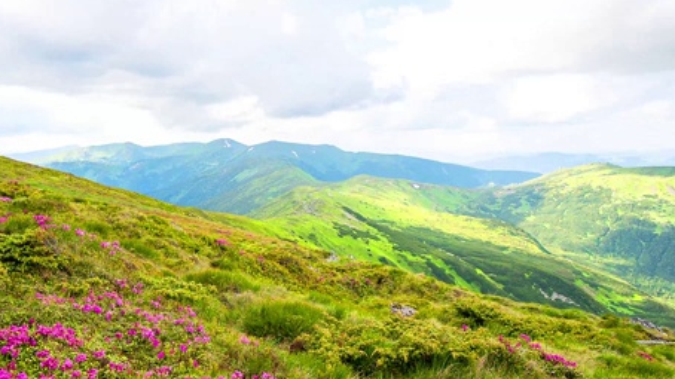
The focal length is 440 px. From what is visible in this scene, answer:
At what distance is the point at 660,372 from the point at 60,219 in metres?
19.3

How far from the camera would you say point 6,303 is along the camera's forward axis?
7769 millimetres

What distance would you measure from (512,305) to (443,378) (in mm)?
28059

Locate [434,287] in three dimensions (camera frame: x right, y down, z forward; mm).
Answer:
(6270, 6418, 28527)

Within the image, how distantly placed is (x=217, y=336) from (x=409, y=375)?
3.86 metres

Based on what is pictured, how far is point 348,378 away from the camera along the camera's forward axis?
774cm

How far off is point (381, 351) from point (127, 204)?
2283 inches

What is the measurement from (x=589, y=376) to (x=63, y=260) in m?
12.8

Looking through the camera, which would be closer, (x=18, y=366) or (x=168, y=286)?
(x=18, y=366)

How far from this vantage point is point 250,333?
9829mm

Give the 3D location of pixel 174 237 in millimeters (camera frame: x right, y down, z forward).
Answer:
(-7373, 2193, 19750)

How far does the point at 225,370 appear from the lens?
23.9 ft

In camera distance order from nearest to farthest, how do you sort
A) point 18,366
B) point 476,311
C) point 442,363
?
point 18,366, point 442,363, point 476,311

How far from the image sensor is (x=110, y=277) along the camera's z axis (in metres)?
10.7

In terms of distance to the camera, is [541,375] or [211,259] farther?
[211,259]

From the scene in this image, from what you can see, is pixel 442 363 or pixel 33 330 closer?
pixel 33 330

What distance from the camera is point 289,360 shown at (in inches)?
317

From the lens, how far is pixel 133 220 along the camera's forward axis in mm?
19729

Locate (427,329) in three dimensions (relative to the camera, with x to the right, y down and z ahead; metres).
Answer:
(2.12, 3.34, 10.39)

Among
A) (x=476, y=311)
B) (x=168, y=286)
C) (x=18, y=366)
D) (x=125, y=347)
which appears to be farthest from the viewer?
(x=476, y=311)

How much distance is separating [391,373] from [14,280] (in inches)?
315

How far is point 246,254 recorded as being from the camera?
71.4 ft

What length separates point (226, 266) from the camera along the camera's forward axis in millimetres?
18132
